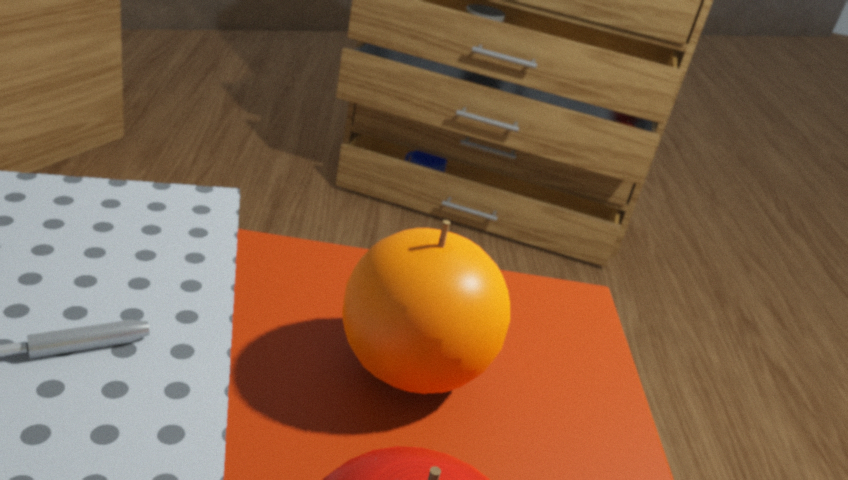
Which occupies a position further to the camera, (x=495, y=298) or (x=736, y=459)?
(x=736, y=459)

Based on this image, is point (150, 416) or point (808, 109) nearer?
point (150, 416)

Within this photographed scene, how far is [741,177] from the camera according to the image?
2412 millimetres

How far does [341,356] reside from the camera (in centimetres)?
30.4

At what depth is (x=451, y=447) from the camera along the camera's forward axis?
27.4 cm

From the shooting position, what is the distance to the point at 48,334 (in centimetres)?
27.1

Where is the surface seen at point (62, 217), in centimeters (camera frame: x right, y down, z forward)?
(-16.3, -1.0, 34.6)

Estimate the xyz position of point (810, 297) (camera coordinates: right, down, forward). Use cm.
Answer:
(93.3, 13.9, 185.4)

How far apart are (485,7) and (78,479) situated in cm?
161.8

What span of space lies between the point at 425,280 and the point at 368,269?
0.023 metres

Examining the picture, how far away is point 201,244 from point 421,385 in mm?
135

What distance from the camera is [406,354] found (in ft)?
0.863

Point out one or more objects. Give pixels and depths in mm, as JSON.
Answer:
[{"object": "plug", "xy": [78, 338], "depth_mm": 274}]

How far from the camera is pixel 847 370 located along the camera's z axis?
162.2 centimetres

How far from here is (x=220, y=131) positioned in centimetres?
202.4

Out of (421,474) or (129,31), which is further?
(129,31)

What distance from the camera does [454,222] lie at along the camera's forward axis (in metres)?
1.845
